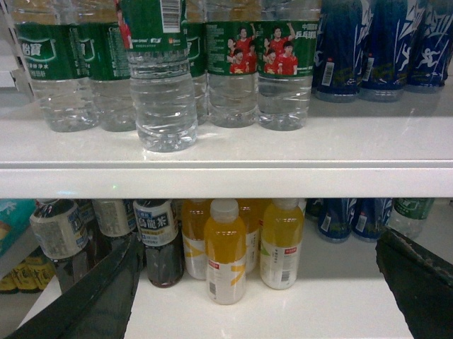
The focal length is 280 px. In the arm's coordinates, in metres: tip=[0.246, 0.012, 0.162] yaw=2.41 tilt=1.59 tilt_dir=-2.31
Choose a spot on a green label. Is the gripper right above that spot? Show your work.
Green label: at (285, 42)
Spot straight below the gripper: (251, 333)
Gap right in the picture ≈ 0.043 m
Gap up in the picture ≈ 0.241 m
Picture right, in the arm's axes = (cos(yaw), sin(yaw)) = (cos(2.41), sin(2.41)) = (-0.744, 0.668)
Picture up, in the arm's axes = (-sin(yaw), cos(yaw)) = (-0.668, -0.744)
Move = gap right × picture right + gap up × picture up = 0.043 × (-0.744, 0.668) + 0.241 × (-0.668, -0.744) = (-0.193, -0.151) m
New position = tip + move = (0.246, 0.012) + (-0.193, -0.151) = (0.053, -0.139) m
Length of the move = √((-0.193)² + (-0.151)²) = 0.245 m
Lined up (within 0.02 m)? 0.245 ≥ 0.02, so no
